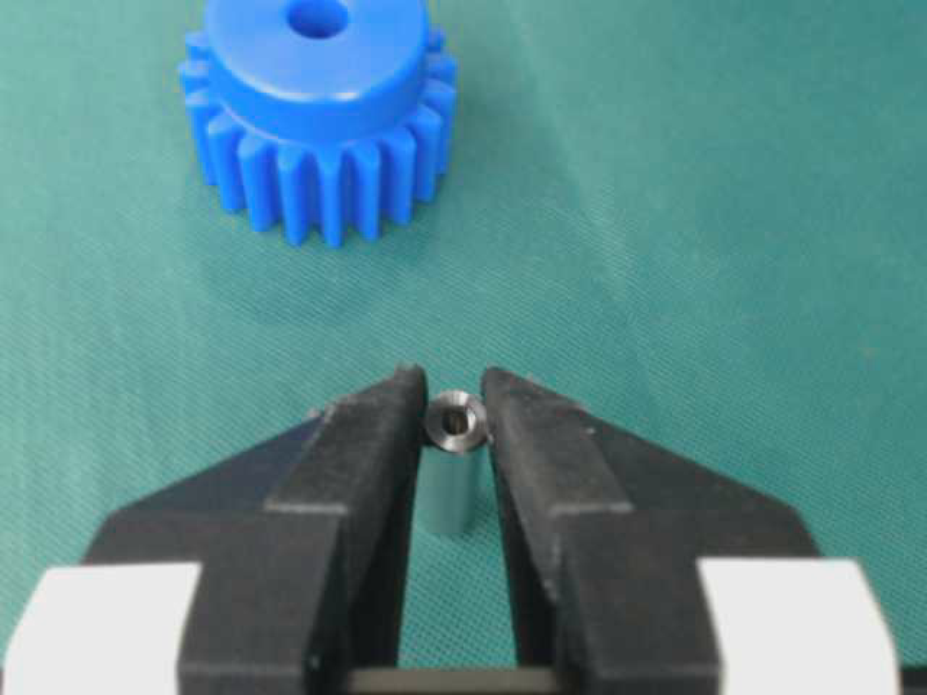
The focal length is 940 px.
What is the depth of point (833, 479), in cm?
21.3
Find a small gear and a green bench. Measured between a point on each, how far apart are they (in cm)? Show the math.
Small gear: at (316, 109), depth ~ 19.8 cm
Green bench: at (695, 203), depth ~ 24.6 cm
Offset in the image plane ~ 9.3 cm
Depth offset = 24.6 - 19.8 = 4.8 cm
Straight-line distance = sqrt(offset in the image plane**2 + depth offset**2) = sqrt(9.3**2 + 4.8**2) = 10.5 cm
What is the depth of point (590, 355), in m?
0.223
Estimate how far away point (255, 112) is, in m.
0.203
